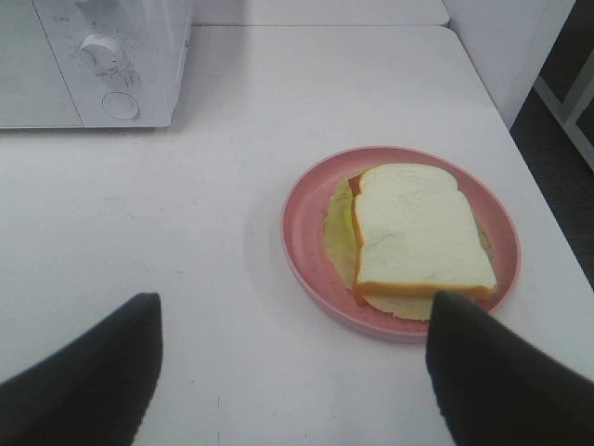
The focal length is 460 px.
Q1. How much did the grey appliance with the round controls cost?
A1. The photo can't show what it cost.

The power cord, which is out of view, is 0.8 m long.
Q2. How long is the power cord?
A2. 0.8 m

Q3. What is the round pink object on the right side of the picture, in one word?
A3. Plate

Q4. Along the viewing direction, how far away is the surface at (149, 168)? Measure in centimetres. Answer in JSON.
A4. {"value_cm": 49.2}

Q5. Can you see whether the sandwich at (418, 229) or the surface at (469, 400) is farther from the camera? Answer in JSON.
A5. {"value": "sandwich at (418, 229)"}

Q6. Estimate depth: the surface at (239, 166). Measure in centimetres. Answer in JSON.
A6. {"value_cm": 49.8}

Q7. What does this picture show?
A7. A sandwich sits on a round pink plate on a pale surface, with part of a grey appliance with round knobs at the top left and dark gripper fingers at the bottom.

